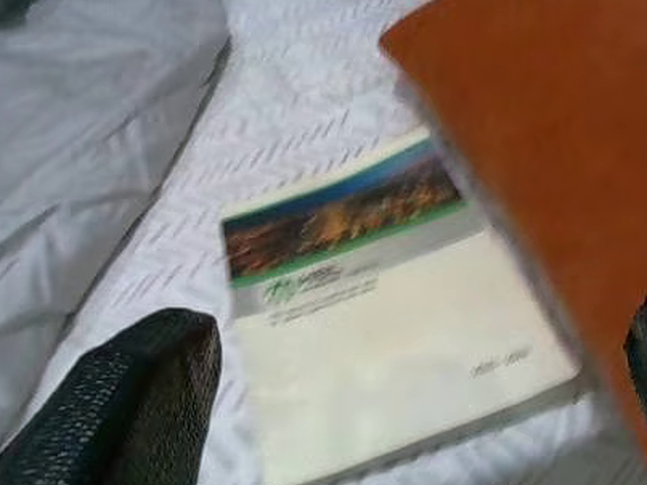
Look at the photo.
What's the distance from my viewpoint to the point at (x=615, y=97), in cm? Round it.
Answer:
38 cm
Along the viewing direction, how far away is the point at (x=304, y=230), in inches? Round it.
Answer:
21 in
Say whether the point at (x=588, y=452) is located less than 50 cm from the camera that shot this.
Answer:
yes
